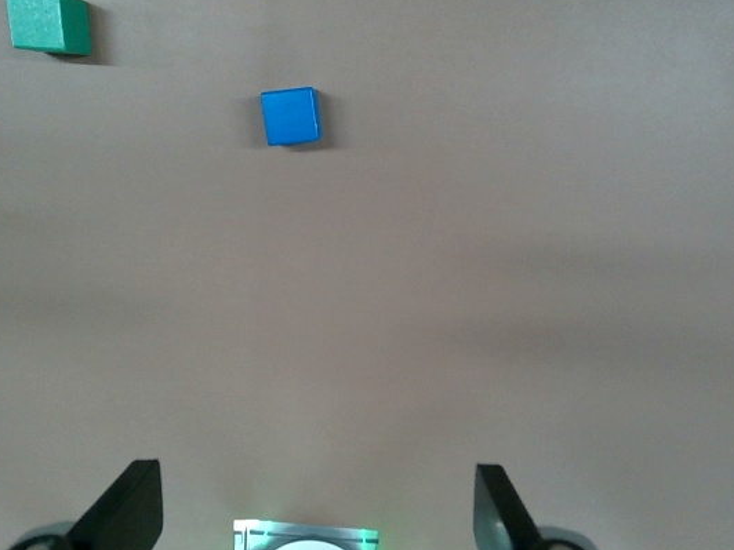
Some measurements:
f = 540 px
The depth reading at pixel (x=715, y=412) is 0.666 m.
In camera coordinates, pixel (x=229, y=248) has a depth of 0.594 m.
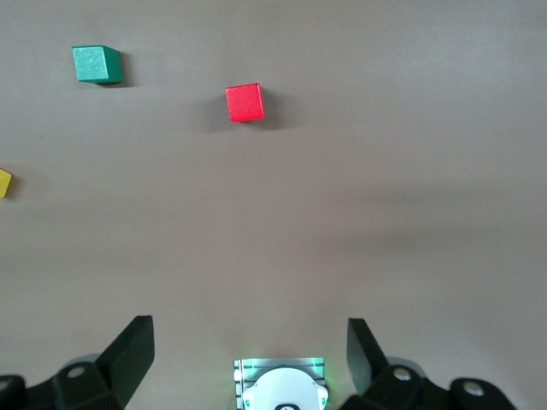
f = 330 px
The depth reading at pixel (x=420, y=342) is 0.702 m.
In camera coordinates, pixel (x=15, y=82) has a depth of 0.549 m.
